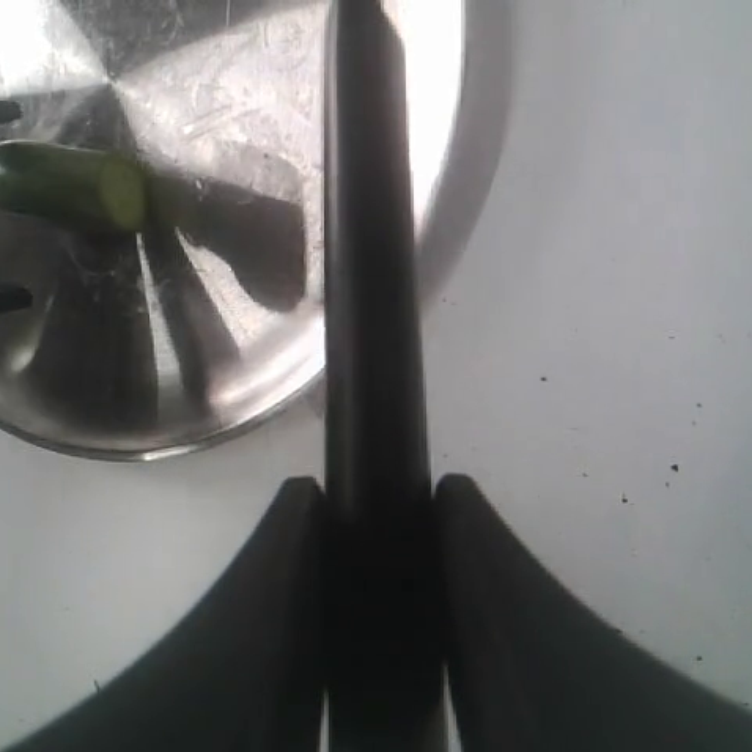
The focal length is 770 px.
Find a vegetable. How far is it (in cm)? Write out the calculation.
Position in the image: (85, 189)
Edges: (40, 216), (51, 143)
Apparent size = sqrt((51 - 40)^2 + (216 - 143)^2) = 74 px
Physical size ≈ 2.6 cm
Distance from the camera = focal length * physical size / apparent size = 770 * 2.6 / 74 = 27.1 cm
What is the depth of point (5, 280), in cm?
31.0
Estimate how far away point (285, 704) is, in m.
0.07
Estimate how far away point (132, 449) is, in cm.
29.0
